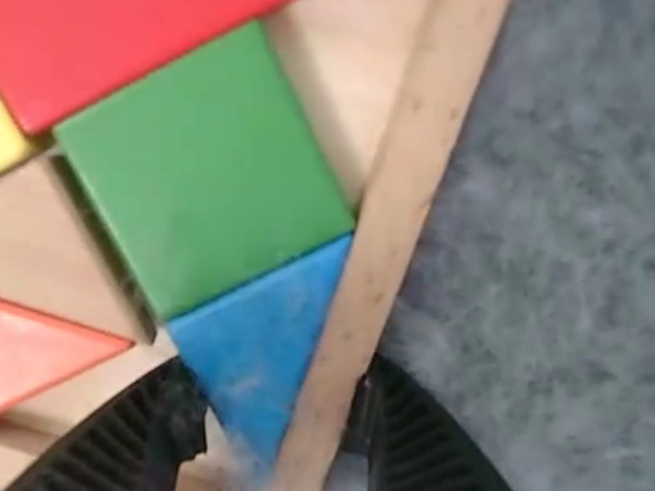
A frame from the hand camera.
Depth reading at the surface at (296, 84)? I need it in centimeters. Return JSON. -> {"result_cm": 11.6}
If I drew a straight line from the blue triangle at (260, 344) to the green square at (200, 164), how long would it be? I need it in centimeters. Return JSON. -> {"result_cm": 3.2}
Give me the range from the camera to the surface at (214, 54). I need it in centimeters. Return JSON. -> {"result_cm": 10.8}
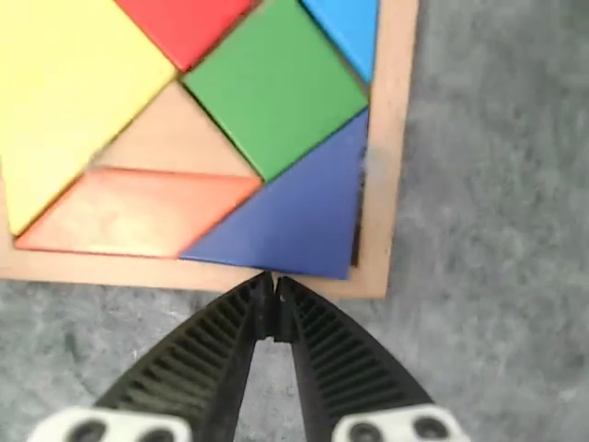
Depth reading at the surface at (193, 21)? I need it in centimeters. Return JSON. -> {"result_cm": 11.9}
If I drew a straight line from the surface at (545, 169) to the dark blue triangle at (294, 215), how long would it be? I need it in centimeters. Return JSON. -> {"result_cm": 7.9}
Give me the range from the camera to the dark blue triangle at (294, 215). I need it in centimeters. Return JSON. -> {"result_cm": 13.3}
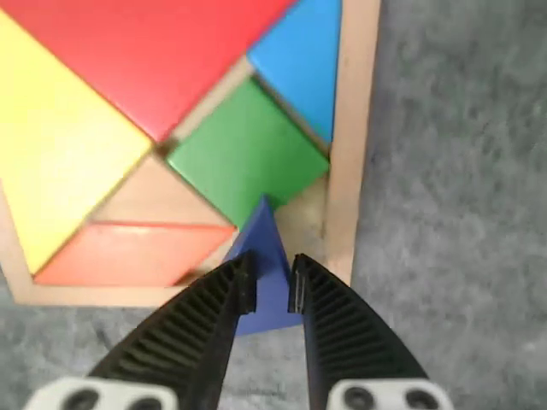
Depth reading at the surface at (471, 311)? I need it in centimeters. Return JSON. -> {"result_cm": 14.8}
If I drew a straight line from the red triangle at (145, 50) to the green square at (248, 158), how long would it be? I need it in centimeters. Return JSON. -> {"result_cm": 4.2}
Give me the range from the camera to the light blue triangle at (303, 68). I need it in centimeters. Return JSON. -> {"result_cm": 11.1}
